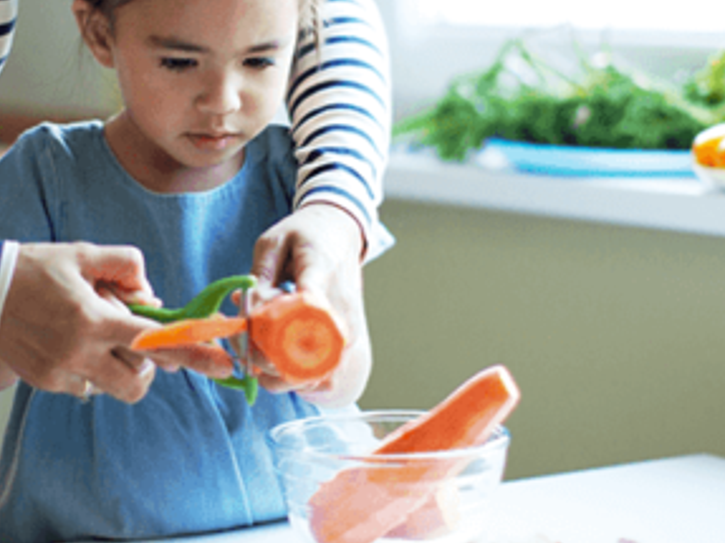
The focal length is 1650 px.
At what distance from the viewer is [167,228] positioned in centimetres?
131

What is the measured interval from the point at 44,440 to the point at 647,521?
464 millimetres

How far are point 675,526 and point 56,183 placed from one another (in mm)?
537

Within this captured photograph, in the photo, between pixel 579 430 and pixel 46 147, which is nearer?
pixel 46 147

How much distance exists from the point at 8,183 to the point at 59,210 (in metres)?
0.05

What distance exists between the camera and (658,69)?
6.46 feet

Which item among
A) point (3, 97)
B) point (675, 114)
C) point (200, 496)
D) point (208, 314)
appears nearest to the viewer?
point (208, 314)

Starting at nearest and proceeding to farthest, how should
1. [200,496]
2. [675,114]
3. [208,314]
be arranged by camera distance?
1. [208,314]
2. [200,496]
3. [675,114]

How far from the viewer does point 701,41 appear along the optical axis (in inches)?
75.9

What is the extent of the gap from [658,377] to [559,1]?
0.58 m

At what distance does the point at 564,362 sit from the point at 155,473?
689 millimetres

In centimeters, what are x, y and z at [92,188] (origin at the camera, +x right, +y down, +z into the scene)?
(-22, -7, 131)

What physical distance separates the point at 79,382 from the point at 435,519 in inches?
9.6

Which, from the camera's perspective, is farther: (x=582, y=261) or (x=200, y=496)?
(x=582, y=261)

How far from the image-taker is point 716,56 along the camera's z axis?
1.79m

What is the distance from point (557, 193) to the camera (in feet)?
5.66

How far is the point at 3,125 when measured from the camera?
8.29ft

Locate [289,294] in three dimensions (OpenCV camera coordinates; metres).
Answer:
(-0.05, 0.01, 1.04)

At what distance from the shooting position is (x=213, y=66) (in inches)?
45.9

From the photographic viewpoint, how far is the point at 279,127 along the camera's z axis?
1.37 m

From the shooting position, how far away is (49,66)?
8.04 feet

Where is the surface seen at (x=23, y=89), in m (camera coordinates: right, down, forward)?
(-0.52, -0.28, 2.51)
